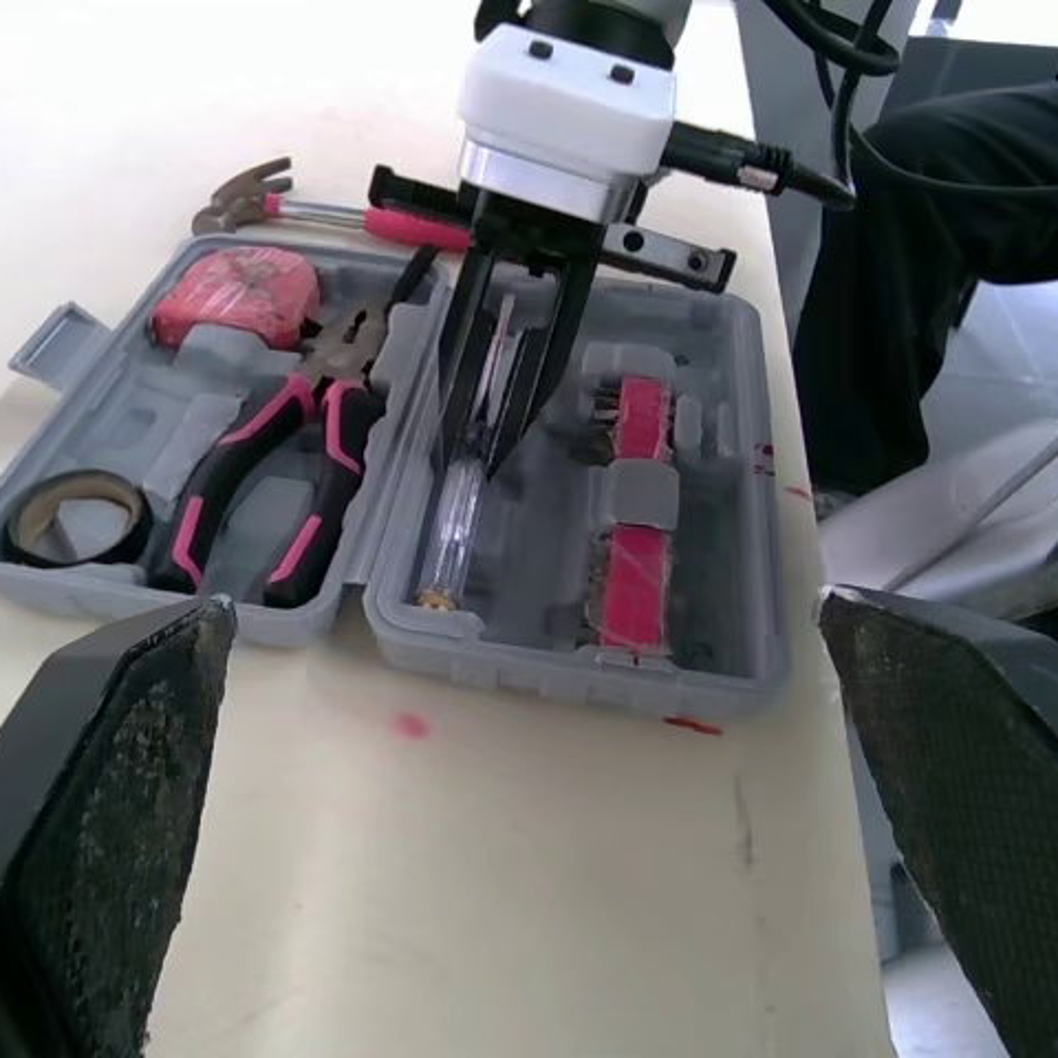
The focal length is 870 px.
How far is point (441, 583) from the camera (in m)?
0.25
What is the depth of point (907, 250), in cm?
96.4
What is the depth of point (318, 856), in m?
0.21
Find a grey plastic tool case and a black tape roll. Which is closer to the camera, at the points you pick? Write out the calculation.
Grey plastic tool case: pixel (142, 408), depth ≈ 30.7 cm
Black tape roll: pixel (34, 516), depth ≈ 26.4 cm
Comparison: 26.4 < 30.7
Closer to the camera: black tape roll
